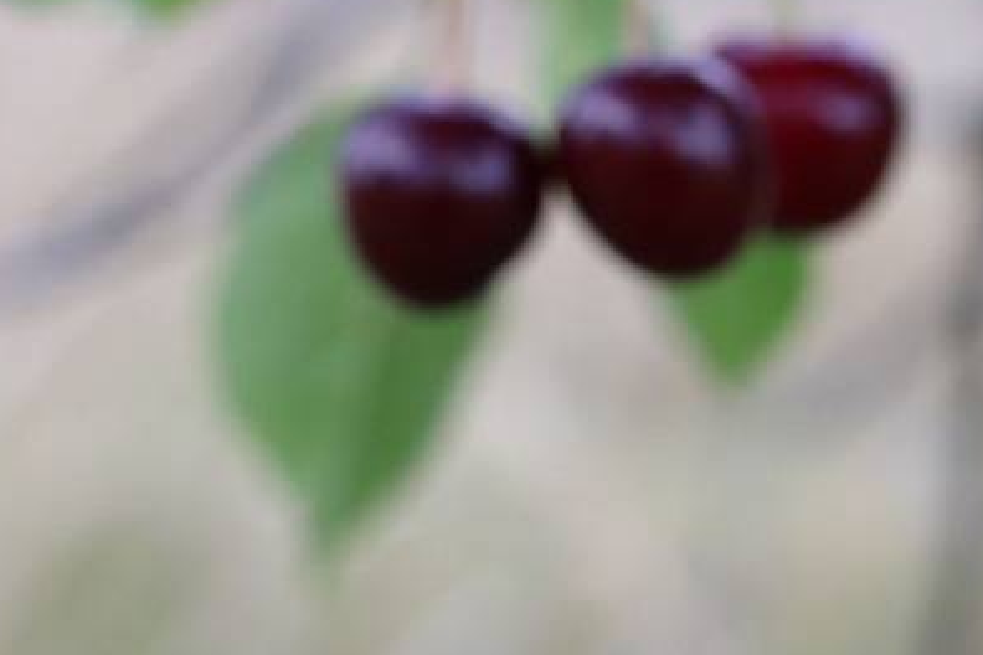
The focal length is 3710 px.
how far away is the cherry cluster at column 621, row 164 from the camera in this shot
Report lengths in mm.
Roughly 365 millimeters.
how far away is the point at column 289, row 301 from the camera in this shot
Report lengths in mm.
Roughly 440 millimeters.
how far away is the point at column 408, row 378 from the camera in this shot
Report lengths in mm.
Roughly 436 millimeters.
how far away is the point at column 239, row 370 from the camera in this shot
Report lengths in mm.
Roughly 441 millimeters.
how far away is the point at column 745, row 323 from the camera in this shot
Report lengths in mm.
Roughly 448 millimeters.
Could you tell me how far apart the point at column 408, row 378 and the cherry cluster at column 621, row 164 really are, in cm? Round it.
Roughly 8 centimeters.
